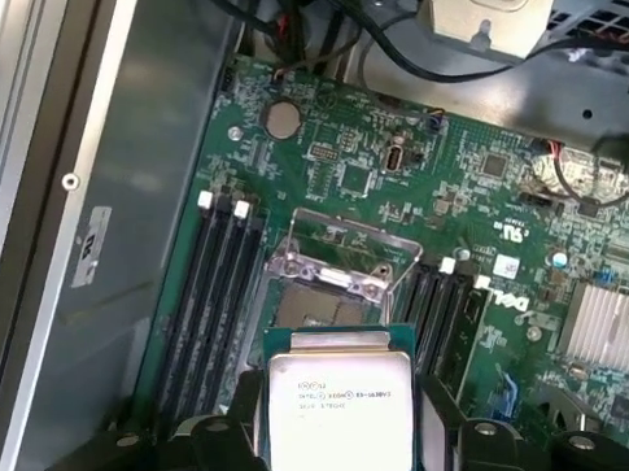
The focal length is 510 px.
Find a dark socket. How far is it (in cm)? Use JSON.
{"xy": [335, 291], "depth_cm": 29.0}
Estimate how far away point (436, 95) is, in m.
0.301
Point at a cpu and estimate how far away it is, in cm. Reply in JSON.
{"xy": [339, 422], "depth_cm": 13.4}
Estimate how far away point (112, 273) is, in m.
0.213
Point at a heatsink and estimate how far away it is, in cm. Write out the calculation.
Location: (611, 325)
Edges: (601, 366), (620, 293)
Apparent size = sqrt((620 - 601)^2 + (366 - 293)^2) = 75 px
Actual size: about 4.2 cm
Depth = focal length * actual size / apparent size = 510 * 4.2 / 75 = 28.6 cm
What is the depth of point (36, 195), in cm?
14.2
